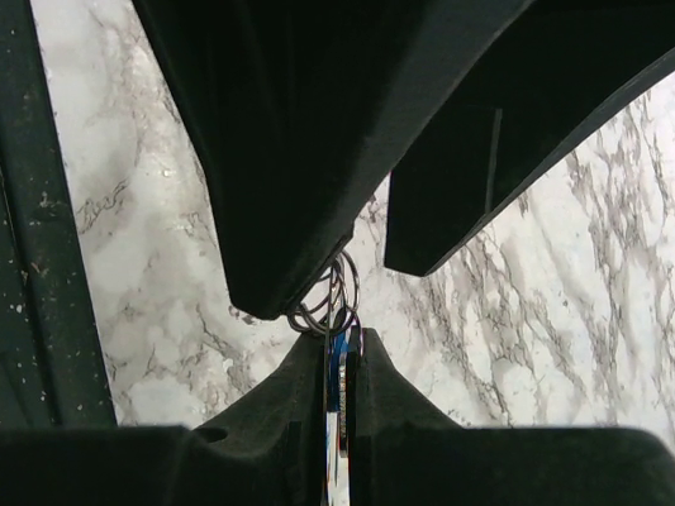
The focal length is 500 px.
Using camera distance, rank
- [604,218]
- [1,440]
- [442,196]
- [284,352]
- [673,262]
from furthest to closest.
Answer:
1. [673,262]
2. [604,218]
3. [284,352]
4. [442,196]
5. [1,440]

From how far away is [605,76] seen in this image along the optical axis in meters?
0.093

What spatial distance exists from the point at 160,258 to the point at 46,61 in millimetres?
134

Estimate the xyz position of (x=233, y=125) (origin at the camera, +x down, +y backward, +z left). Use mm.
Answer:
(-20, -81, 16)

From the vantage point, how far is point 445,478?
0.031 m

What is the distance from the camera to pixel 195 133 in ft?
0.288

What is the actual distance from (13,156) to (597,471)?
1.138ft

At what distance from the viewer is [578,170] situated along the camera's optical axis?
0.518 meters

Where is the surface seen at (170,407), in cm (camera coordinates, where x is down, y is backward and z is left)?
(9.9, -32.0, 10.7)

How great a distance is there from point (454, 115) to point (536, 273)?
401mm

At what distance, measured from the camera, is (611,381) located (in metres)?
0.517

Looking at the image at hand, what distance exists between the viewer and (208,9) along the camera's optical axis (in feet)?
0.258

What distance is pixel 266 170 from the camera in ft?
0.254

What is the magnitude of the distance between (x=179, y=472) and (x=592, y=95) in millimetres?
97

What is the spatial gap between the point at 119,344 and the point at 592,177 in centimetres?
48.7

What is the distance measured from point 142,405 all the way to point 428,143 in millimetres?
269

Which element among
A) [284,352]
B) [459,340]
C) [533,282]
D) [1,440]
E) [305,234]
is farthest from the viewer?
[533,282]

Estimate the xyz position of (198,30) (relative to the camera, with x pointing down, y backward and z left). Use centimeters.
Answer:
(-3.5, -8.1, 2.2)

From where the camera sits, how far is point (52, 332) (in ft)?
0.985

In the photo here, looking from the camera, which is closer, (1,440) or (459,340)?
(1,440)

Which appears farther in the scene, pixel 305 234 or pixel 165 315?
pixel 165 315

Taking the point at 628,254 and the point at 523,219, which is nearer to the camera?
the point at 523,219

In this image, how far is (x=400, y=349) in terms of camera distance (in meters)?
0.400
